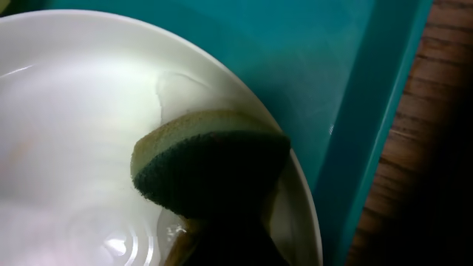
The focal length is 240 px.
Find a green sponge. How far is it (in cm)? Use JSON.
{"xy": [209, 159], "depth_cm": 8.7}
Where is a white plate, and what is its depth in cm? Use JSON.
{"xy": [104, 76], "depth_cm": 10.2}
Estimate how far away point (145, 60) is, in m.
0.098
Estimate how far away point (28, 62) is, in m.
0.100
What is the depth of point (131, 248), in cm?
10.7
